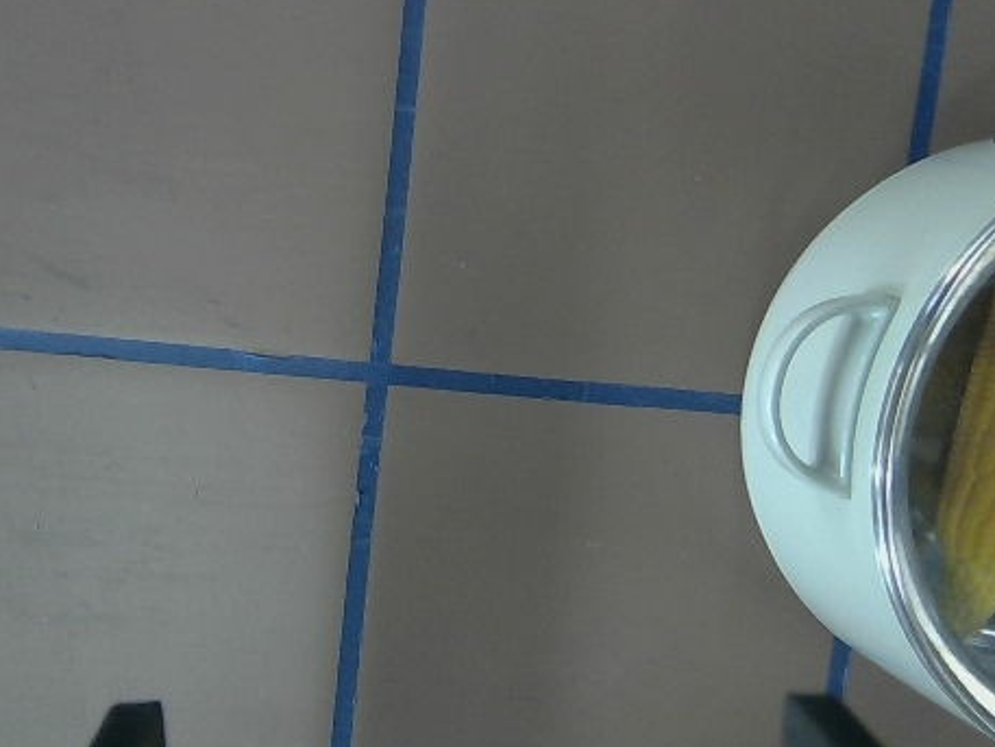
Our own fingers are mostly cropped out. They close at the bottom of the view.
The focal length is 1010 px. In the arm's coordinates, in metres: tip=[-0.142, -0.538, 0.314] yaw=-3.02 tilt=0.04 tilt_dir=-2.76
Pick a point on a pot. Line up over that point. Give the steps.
Pot: pixel (804, 488)
Spot straight below the gripper: (389, 418)
Offset right in the image ≈ 0.154 m
Offset up in the image ≈ -0.016 m
Image right, in the arm's axes = (cos(yaw), sin(yaw)) = (cos(-3.02), sin(-3.02)) = (-0.993, -0.121)
Image up, in the arm's axes = (-sin(yaw), cos(yaw)) = (0.121, -0.993)
Move = offset right × image right + offset up × image up = 0.154 × (-0.993, -0.121) + (-0.016) × (0.121, -0.993) = (-0.155, -0.003) m
Goal = tip + move = (-0.142, -0.538) + (-0.155, -0.003) = (-0.297, -0.541) m
Distance to move = √((-0.155)² + (-0.003)²) = 0.155 m
Lined up before moving (within 0.02 m)? 0.155 ≥ 0.02, so no
